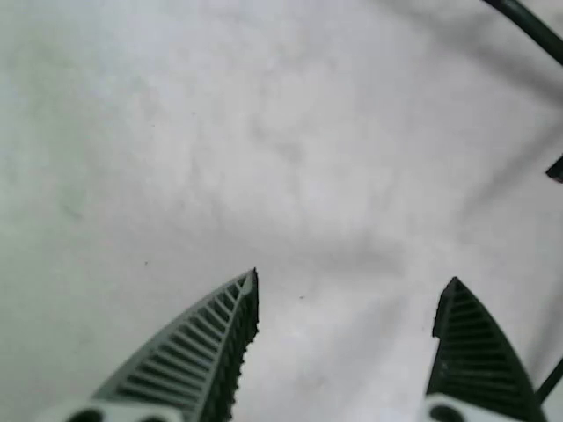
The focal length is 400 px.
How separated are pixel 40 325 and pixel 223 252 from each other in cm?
7.6

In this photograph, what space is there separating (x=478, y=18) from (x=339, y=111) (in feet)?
0.156

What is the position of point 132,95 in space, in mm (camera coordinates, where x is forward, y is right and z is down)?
(130, -49, -38)

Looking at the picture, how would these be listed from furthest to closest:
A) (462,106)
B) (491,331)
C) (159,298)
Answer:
1. (159,298)
2. (462,106)
3. (491,331)

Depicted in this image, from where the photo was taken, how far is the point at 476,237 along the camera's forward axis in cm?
12.6

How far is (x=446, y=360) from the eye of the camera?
9.4cm

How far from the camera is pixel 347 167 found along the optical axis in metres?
0.127

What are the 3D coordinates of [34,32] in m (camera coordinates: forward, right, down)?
(0.130, -0.081, -0.059)

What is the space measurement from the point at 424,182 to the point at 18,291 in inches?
5.81

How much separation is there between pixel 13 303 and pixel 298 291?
4.16 inches

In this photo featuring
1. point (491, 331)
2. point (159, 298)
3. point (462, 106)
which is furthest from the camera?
point (159, 298)

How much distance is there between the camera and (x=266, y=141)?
0.128 metres

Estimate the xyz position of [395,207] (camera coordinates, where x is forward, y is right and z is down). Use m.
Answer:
(0.127, 0.036, -0.001)

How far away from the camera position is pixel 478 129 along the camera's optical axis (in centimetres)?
12.1

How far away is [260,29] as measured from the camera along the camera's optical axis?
0.123 meters

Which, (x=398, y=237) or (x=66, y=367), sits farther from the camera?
(x=66, y=367)

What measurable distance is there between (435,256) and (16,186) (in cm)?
14.5

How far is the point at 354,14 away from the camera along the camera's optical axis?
0.120m

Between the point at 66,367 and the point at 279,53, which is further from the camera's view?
the point at 66,367

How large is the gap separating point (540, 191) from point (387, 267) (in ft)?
0.169

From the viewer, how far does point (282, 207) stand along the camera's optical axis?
131mm

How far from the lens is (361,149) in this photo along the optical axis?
12.5cm
